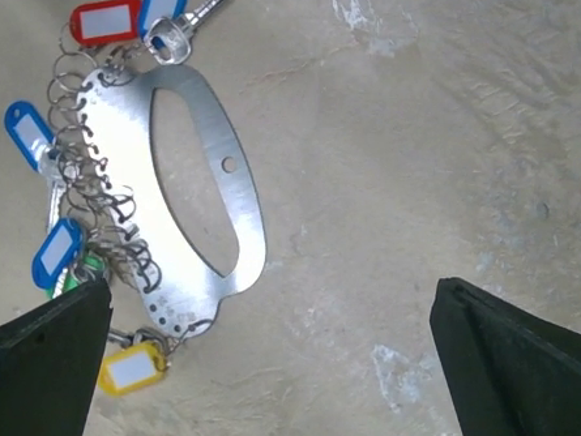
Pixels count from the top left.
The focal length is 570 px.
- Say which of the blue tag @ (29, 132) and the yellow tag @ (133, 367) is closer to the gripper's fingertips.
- The yellow tag sits closer.
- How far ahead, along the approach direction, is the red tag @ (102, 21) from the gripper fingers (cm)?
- About 18.8 cm along the axis.
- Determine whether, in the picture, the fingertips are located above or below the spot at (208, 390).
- In the picture, the fingertips are above the spot at (208, 390).
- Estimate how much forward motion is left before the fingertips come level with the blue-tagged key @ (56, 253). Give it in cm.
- 10.7 cm forward.
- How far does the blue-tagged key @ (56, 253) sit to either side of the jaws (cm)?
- 12.5 cm left, roughly.
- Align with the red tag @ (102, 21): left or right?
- Left for the red tag @ (102, 21).
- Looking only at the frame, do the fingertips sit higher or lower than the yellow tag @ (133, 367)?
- The fingertips are higher in the frame.
